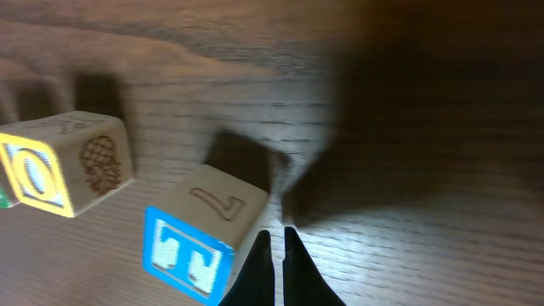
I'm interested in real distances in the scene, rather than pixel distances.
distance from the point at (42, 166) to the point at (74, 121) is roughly 0.02 m
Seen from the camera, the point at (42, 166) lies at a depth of 0.09 m.
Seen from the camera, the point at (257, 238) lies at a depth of 0.09 m.
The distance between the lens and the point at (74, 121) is 0.10 m.
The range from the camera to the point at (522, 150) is 0.07 m.
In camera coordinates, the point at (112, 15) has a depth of 0.10 m.
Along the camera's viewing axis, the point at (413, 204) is 0.09 m out.
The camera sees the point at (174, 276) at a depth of 0.09 m.
